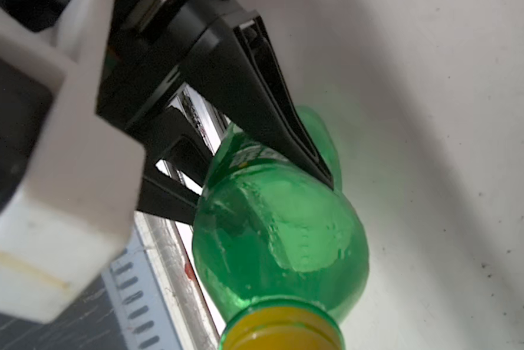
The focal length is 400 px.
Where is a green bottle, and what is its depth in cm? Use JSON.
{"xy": [279, 245], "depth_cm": 11.5}
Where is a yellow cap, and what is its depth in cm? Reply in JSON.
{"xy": [282, 349], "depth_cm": 7.9}
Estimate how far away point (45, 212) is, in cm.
6.3
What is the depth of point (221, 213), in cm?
12.6
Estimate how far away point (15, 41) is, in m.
0.07
